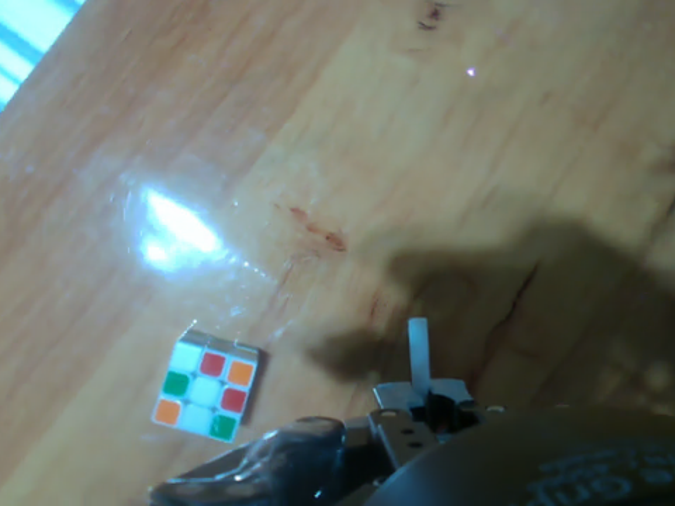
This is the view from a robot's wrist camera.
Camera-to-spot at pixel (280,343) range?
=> Approximately 46.9 centimetres
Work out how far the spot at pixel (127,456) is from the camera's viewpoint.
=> Approximately 45.7 centimetres
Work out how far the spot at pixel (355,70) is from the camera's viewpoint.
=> Approximately 47.2 centimetres
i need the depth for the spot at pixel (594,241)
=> Approximately 49.5 centimetres
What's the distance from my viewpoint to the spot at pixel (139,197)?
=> Approximately 45.6 centimetres
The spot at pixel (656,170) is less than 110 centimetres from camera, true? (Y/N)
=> Y
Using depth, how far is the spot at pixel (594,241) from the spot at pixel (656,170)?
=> Approximately 7.2 centimetres
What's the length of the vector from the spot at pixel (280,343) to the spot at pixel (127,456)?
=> Approximately 13.7 centimetres
